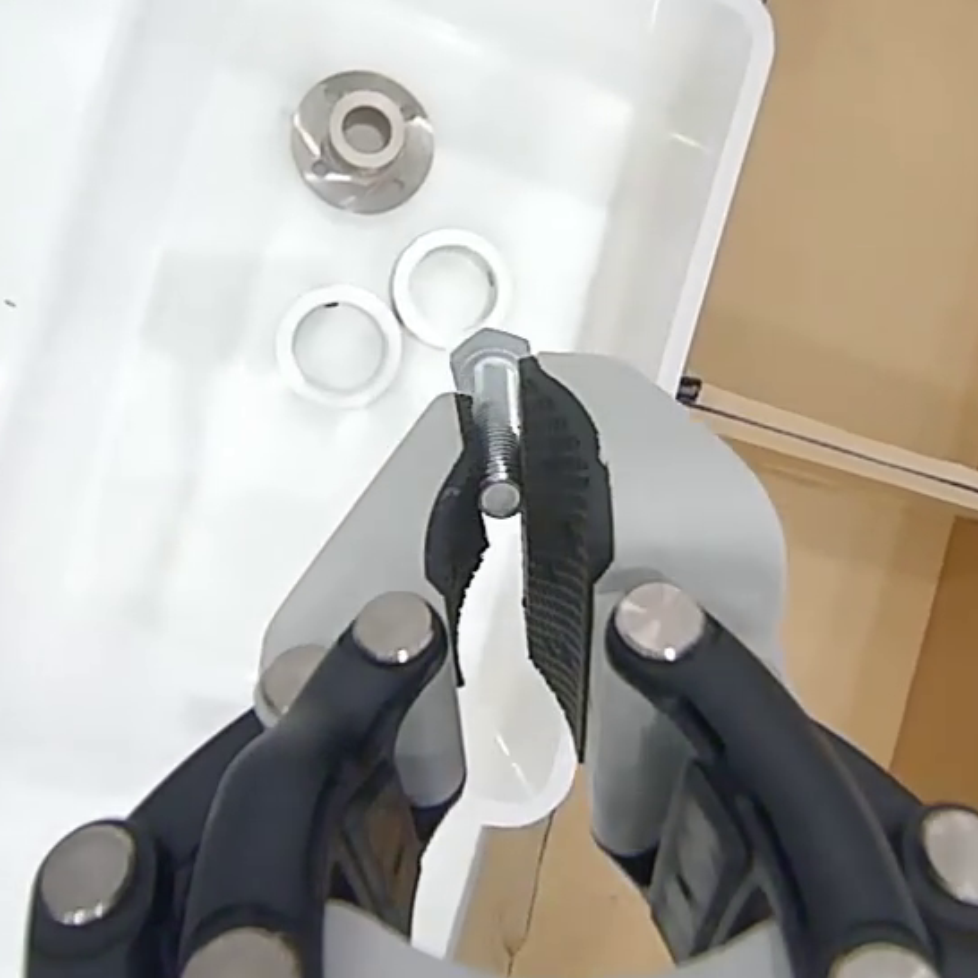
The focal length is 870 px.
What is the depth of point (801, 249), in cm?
40.9
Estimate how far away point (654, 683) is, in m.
0.08
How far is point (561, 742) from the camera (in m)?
0.29
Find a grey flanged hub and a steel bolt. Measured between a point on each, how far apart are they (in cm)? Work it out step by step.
Grey flanged hub: pixel (362, 144), depth ≈ 34.2 cm
Steel bolt: pixel (489, 428), depth ≈ 12.5 cm
Offset across the image ≈ 13.1 cm
Depth offset = 34.2 − 12.5 = 21.7 cm
Total distance = √(offset across the image² + depth offset²) = √(13.1² + 21.7²) = 25.3 cm
